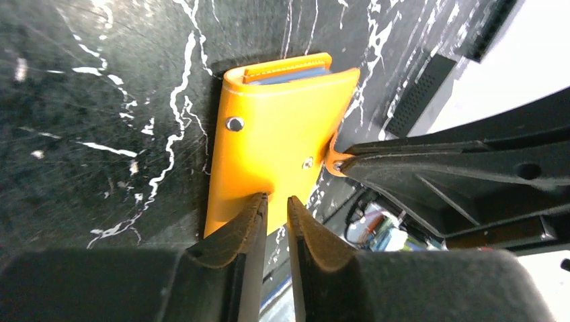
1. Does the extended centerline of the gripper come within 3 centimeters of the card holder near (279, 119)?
no
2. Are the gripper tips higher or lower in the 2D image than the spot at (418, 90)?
lower
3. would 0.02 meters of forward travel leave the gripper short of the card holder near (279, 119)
no
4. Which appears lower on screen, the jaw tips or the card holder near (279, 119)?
the jaw tips
